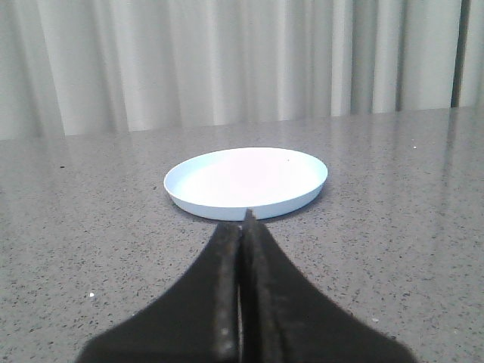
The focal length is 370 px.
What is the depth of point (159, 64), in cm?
71.9
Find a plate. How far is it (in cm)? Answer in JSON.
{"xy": [247, 182], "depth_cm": 44.7}
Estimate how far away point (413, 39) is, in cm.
74.2
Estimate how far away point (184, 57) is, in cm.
71.7
